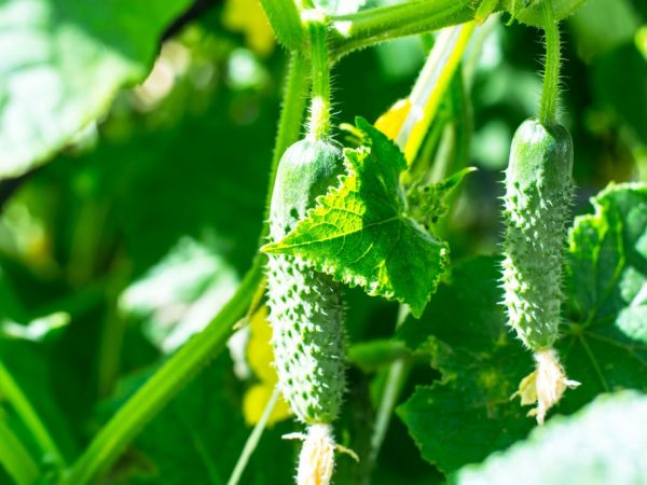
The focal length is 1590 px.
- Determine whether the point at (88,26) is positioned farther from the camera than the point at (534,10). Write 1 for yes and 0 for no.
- 0
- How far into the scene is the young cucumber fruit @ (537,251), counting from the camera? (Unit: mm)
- roughly 498 millimetres
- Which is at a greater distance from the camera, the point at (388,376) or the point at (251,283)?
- the point at (388,376)
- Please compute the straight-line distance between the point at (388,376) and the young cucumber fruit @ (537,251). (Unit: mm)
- roughly 181 millimetres
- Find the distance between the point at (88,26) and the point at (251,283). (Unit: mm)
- roughly 151 millimetres
